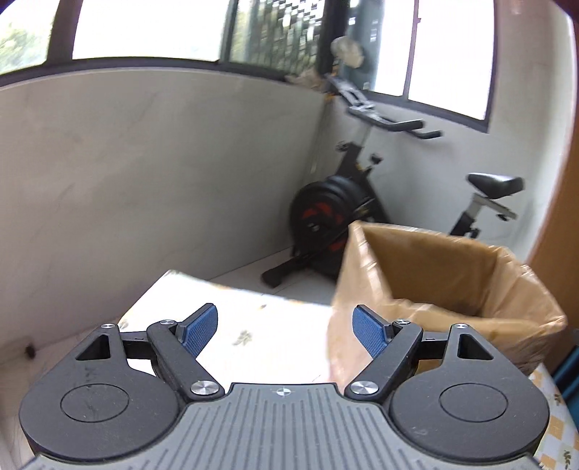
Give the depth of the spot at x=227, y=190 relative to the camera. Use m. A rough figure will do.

Somewhere near 1.21 metres.

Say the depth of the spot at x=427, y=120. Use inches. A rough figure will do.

Its depth is about 43 inches.

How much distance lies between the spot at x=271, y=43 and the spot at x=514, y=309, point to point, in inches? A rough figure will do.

About 65 inches, straight-line.

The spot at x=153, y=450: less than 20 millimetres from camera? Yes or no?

no

